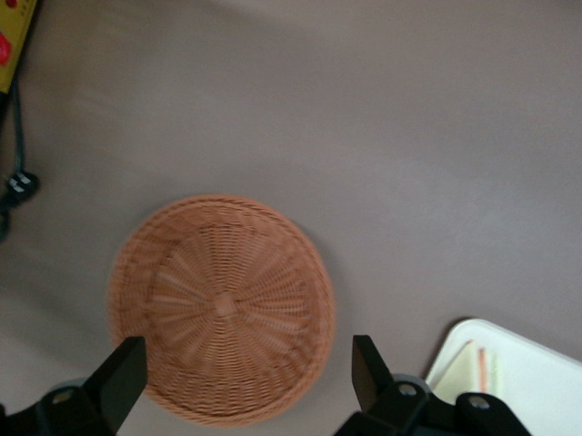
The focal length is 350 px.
Estimate how far from the lens the point at (297, 319) is.
A) 67.6 centimeters
B) 46.9 centimeters
Answer: B
Estimate the distance that separates the point at (260, 305) and the point at (562, 165).
A) 29.8 centimeters
B) 42.3 centimeters
Answer: B
distance camera the point at (562, 165)
A) 85.6 centimeters
B) 22.4 centimeters
C) 43.8 centimeters
Answer: C
In this image, is the point at (510, 67) over 100 centimeters away from the camera?
A) Yes
B) No
Answer: B
